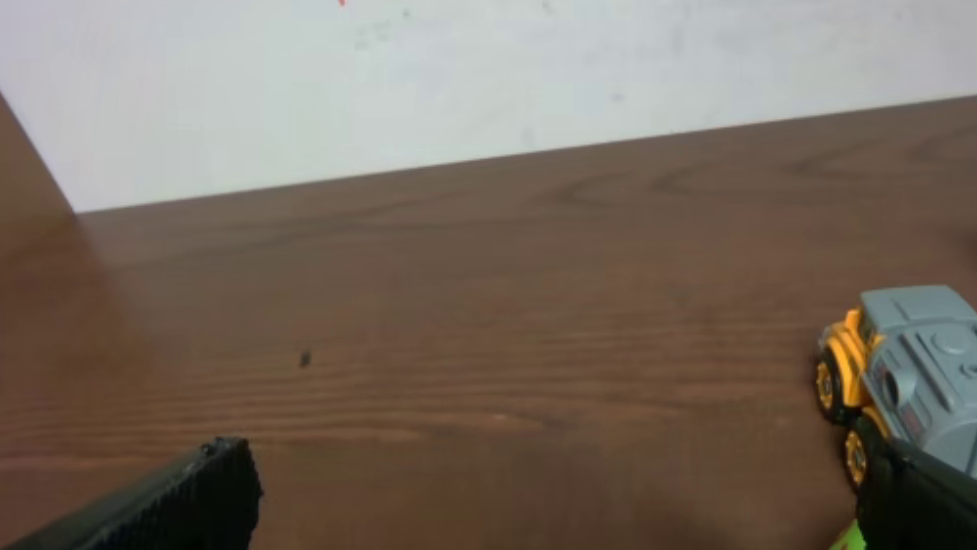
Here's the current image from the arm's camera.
To be in line with the grey-and-yellow toy truck, the fingertips should slide 5.3 inches right.
The axial distance from the jaws to the grey-and-yellow toy truck is 4.4 inches.
